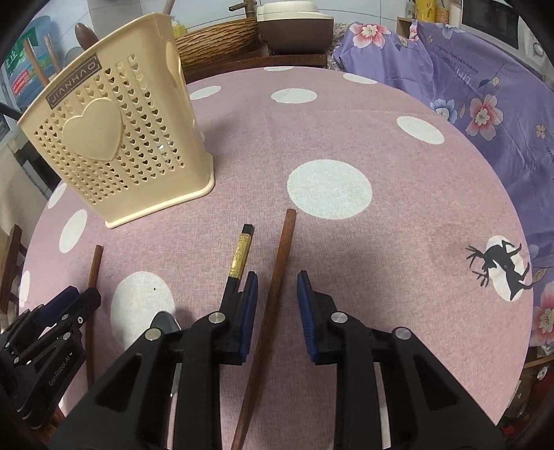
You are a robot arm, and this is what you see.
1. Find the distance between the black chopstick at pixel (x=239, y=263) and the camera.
Approx. 136 millimetres
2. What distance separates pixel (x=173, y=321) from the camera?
Approx. 103 millimetres
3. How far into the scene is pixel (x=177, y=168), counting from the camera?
Approx. 152 millimetres
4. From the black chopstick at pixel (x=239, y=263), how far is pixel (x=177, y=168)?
Approx. 91 millimetres
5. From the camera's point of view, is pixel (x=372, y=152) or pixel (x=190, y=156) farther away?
Pixel (x=372, y=152)
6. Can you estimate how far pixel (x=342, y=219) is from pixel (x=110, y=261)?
Approx. 210 millimetres
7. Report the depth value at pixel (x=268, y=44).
Approx. 485 millimetres
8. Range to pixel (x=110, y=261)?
Approx. 153 millimetres
